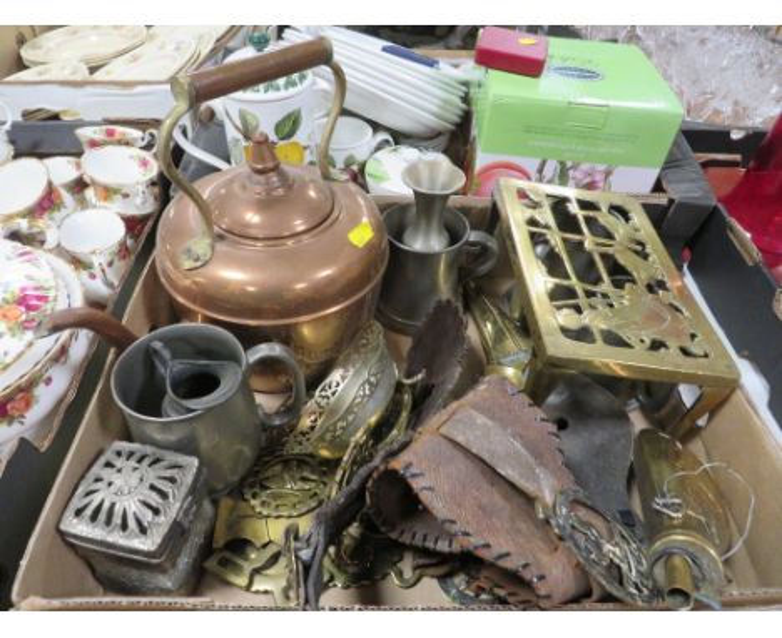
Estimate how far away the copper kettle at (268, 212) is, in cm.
55.0
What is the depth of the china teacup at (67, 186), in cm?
77.2
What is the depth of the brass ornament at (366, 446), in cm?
54.9
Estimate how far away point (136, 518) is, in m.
0.444
